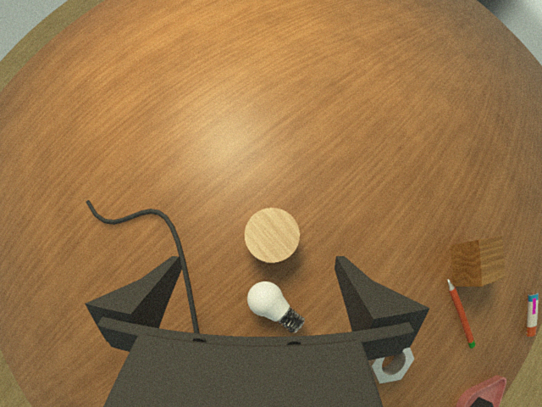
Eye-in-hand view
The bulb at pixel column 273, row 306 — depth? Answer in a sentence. The scene depth at the bulb at pixel column 273, row 306 is 16.5 centimeters.
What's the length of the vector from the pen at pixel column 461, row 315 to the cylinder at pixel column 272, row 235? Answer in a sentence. From the pen at pixel column 461, row 315 to the cylinder at pixel column 272, row 235 it is 22.2 centimeters.
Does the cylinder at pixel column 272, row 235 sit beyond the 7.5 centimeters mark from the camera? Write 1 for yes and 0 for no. 1
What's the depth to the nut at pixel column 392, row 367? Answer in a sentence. Seen from the camera, the nut at pixel column 392, row 367 lies at a depth of 16.6 centimeters.
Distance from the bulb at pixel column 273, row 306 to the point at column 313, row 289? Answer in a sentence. In the real scene, the point at column 313, row 289 and the bulb at pixel column 273, row 306 are separated by 4.4 centimeters, point to point.
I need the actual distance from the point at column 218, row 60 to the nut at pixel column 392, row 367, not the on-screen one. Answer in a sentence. The actual distance between the point at column 218, row 60 and the nut at pixel column 392, row 367 is close to 38.4 centimeters.
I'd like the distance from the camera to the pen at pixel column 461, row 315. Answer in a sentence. From the lens, the pen at pixel column 461, row 315 is about 17.9 centimeters away.
